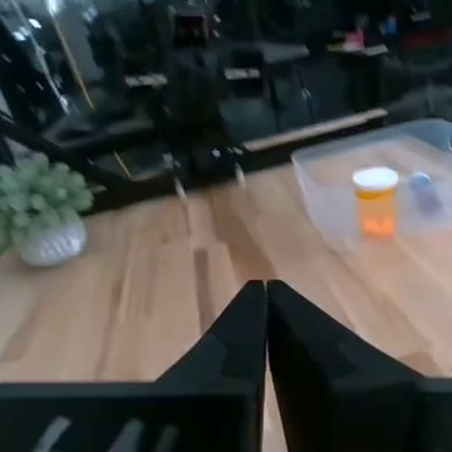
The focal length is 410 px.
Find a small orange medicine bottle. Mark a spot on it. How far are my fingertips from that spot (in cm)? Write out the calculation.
Where the fingertips would meet: at (272, 295), depth ~ 10.9 cm
Small orange medicine bottle: at (374, 180), depth ~ 41.6 cm
Forward = object depth - fingertip depth = 41.6 - 10.9 = 30.7 cm
Right of the fingertips ~ 13.5 cm
Down from the fingertips ~ -6.5 cm
Total distance = sqrt(forward**2 + right**2 + down**2) = sqrt(30.7**2 + 13.5**2 + (-6.5)**2) = 34.2 cm
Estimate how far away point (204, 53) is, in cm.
48.8
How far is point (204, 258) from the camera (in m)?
0.490
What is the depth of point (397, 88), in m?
3.472
